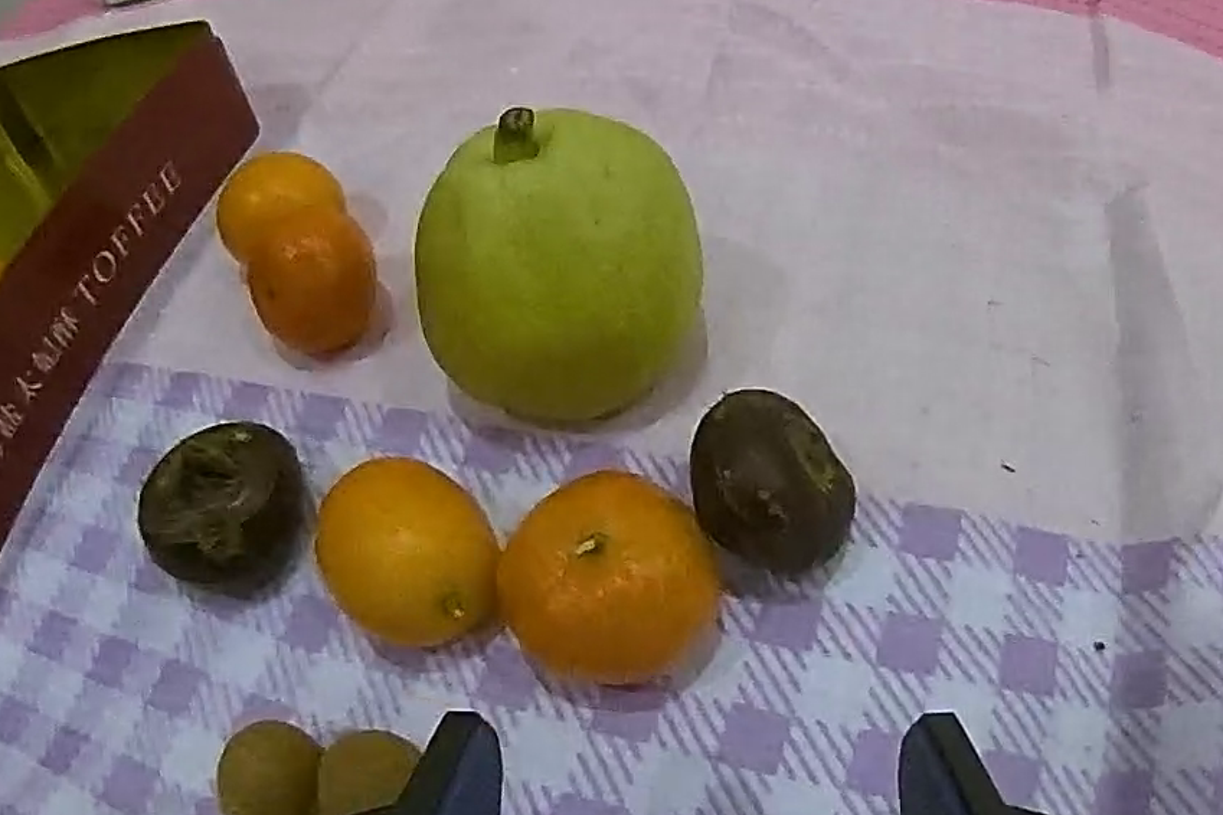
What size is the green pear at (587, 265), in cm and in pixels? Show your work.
Real span ≈ 6.0 cm
Endpoints: (415, 265), (702, 265)
Apparent span = 702 - 415 = 287 px
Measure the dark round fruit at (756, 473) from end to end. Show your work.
Real span ≈ 3.6 cm
Endpoints: (701, 419), (836, 553)
Apparent span = √((836 - 701)² + (553 - 419)²) = 190 px
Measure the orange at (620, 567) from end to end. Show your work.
Real span ≈ 3.8 cm
Endpoints: (539, 662), (678, 501)
Apparent span = √((678 - 539)² + (662 - 501)²) = 213 px
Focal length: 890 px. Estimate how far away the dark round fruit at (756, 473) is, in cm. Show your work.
Depth = focal length · real span / apparent span = 890 · 3.6 / 190 = 16.9 cm
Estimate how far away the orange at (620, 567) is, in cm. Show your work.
Depth = focal length · real span / apparent span = 890 · 3.8 / 213 = 15.9 cm
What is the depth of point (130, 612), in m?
0.185
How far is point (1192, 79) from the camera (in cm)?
26.7
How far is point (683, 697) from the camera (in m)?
0.170
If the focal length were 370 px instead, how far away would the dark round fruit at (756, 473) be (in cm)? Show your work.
Depth = focal length · real span / apparent span = 370 · 3.6 / 190 = 7.0 cm
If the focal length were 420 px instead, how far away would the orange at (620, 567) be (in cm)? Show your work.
Depth = focal length · real span / apparent span = 420 · 3.8 / 213 = 7.5 cm
